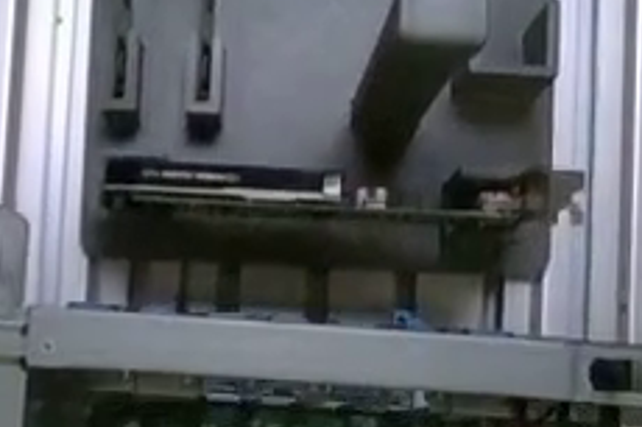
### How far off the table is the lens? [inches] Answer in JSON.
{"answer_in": 19.0}

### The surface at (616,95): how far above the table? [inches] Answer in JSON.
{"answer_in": 0.0}

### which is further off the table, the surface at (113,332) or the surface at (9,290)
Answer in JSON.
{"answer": "surface at (113,332)"}

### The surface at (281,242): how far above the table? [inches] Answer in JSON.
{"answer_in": 0.6}

